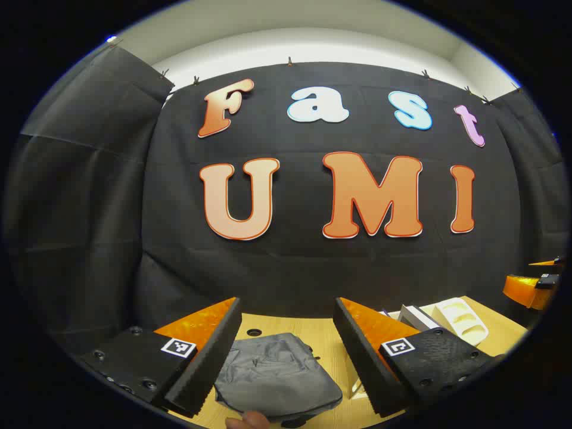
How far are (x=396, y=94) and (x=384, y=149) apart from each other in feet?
0.995

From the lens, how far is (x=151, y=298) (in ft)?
2.204

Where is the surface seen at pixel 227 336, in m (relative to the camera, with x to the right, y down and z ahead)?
(-0.037, 0.090, 0.095)

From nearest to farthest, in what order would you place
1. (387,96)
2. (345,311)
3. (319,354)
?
1. (345,311)
2. (319,354)
3. (387,96)

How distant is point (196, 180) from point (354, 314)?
2.480 feet

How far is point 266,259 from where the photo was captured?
2.198ft

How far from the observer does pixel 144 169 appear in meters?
0.756

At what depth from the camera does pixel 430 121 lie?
497 mm

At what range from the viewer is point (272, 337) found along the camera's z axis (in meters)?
0.506

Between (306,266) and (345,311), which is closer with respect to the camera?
(345,311)

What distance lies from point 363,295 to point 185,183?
891 mm

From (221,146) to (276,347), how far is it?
32.24 inches

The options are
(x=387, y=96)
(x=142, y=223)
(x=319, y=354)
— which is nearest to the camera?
(x=319, y=354)

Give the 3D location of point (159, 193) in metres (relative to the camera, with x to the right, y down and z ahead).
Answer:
(-0.574, -0.109, 0.724)

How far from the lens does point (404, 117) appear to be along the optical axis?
1.731ft

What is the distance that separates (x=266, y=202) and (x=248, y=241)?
170 millimetres

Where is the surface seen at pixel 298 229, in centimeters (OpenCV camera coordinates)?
(4.3, 5.8, 63.6)

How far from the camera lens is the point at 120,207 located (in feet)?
2.037

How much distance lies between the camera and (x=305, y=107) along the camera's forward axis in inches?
24.16

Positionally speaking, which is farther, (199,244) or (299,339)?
(199,244)

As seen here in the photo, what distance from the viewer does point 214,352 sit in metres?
0.069

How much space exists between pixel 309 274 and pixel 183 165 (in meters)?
0.718

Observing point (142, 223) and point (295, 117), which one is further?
point (142, 223)
